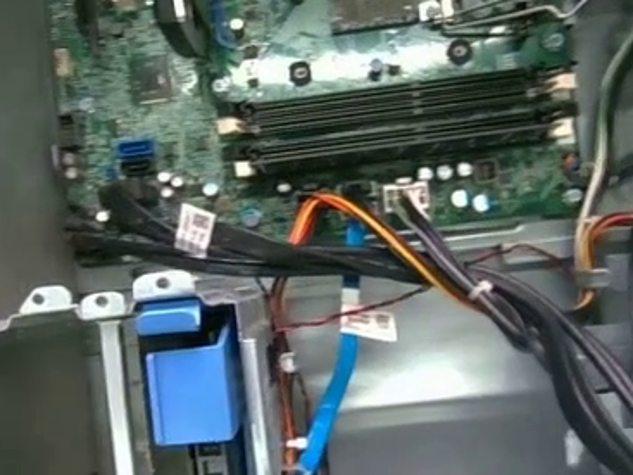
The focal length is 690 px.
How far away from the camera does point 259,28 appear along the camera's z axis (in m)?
0.334

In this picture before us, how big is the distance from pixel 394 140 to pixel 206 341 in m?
0.158

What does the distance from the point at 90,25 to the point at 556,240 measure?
0.246 m

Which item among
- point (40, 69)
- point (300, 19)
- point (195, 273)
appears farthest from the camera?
point (300, 19)

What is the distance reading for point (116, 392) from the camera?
18.8cm

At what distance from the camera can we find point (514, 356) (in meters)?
0.341

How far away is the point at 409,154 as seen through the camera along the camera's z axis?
12.54 inches

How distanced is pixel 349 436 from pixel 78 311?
190mm

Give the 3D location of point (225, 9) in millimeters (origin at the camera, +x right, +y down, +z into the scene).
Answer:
(-44, -109, 333)

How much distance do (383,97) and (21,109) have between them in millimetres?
160

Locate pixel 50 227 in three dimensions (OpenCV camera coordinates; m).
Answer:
(-0.118, -0.005, 0.298)

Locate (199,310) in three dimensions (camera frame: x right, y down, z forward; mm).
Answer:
(-33, 20, 188)

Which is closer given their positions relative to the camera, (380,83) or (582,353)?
(582,353)

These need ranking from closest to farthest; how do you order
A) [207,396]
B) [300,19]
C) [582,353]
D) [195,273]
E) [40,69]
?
[207,396], [582,353], [195,273], [40,69], [300,19]

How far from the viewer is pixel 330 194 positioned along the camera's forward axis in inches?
11.68

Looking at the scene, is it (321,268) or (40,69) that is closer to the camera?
(321,268)

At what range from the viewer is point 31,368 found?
0.882ft

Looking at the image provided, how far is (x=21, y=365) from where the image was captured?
0.852 feet

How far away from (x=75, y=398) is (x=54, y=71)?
159 mm

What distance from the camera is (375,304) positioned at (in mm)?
286

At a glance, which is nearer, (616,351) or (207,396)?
(207,396)

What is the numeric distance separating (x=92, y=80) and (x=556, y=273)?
0.242 metres

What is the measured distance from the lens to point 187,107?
33.2 centimetres
